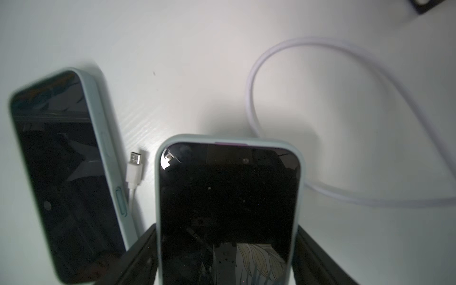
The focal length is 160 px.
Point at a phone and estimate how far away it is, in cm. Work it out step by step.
Location: (228, 187)
Opposite edges: (156, 210), (298, 210)
Apparent size = 298 - 156 = 142 px
True size ≈ 7.2 cm
Depth = focal length × true size / apparent size = 160 × 7.2 / 142 = 8.1 cm
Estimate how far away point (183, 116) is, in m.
0.117
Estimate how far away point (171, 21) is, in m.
0.115
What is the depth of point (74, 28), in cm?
12.3
